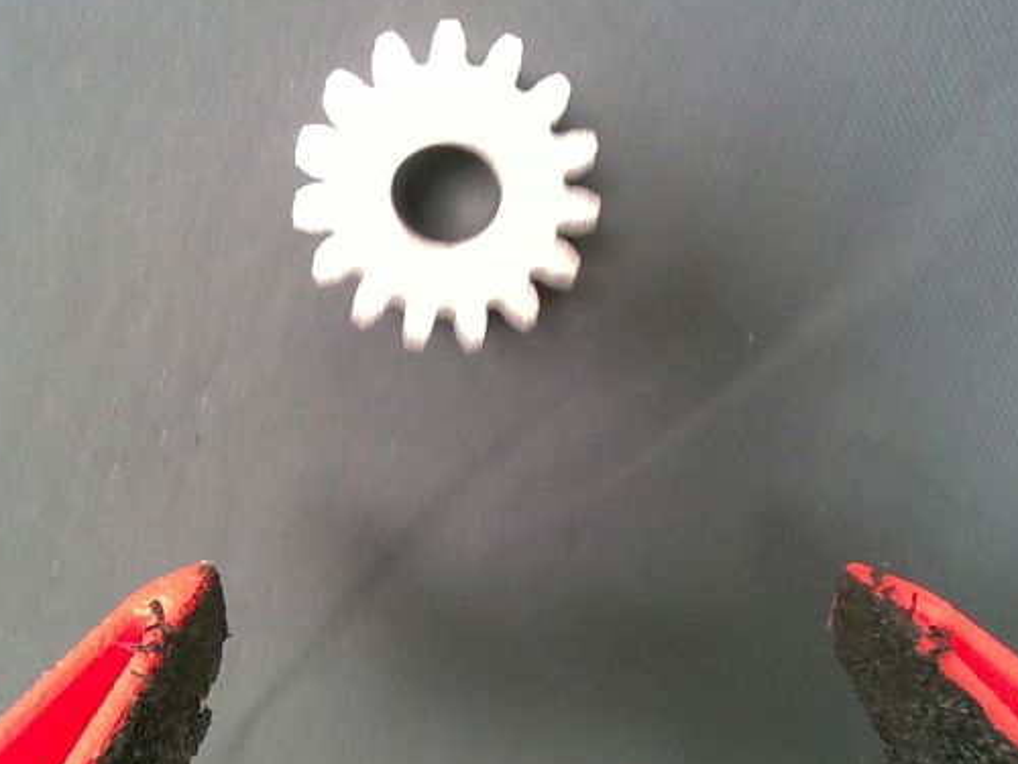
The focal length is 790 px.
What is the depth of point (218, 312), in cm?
13.5
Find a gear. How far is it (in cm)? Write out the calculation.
Location: (444, 100)
Opposite edges: (441, 313), (452, 20)
Span in pixels = sqrt((452 - 441)**2 + (313 - 20)**2) = 293 px
True span ~ 3.9 cm
Depth = focal length * true span / span in pixels = 790 * 3.9 / 293 = 10.5 cm
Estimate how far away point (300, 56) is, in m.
0.124
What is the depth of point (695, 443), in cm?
14.0
